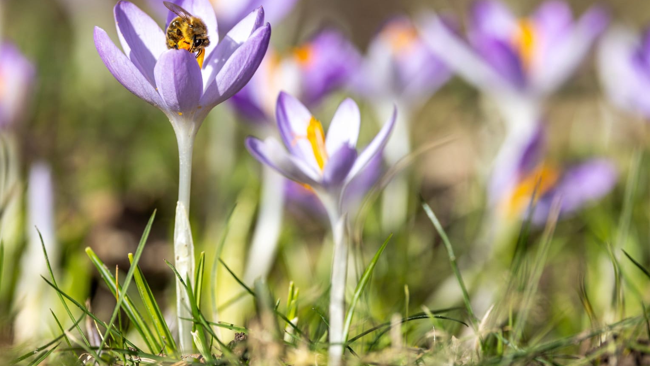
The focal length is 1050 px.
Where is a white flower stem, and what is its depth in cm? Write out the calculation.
Pixel: (184, 232)
Endpoints: (184, 352), (185, 123)
Span in pixels = sqrt((185 - 184)^2 + (352 - 123)^2) = 229 px
Actual span: about 4.4 cm
Depth = focal length * actual span / span in pixels = 1050 * 4.4 / 229 = 20.2 cm
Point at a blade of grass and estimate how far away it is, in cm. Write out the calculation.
Pixel: (453, 264)
Endpoints: (420, 197), (477, 333)
Span in pixels = sqrt((477 - 420)^2 + (333 - 197)^2) = 147 px
Actual span: about 3.1 cm
Depth = focal length * actual span / span in pixels = 1050 * 3.1 / 147 = 22.1 cm
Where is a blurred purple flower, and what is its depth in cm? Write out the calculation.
Pixel: (516, 45)
Endpoints: (433, 48), (595, 39)
Span in pixels = sqrt((595 - 433)^2 + (48 - 39)^2) = 162 px
Actual span: about 4.7 cm
Depth = focal length * actual span / span in pixels = 1050 * 4.7 / 162 = 30.5 cm
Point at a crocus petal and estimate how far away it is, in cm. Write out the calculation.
Pixel: (459, 54)
Endpoints: (419, 19), (509, 90)
Span in pixels = sqrt((509 - 419)^2 + (90 - 19)^2) = 115 px
Actual span: about 3.3 cm
Depth = focal length * actual span / span in pixels = 1050 * 3.3 / 115 = 30.1 cm
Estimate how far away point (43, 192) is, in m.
0.259
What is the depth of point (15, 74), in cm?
27.7
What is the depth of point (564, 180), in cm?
31.6
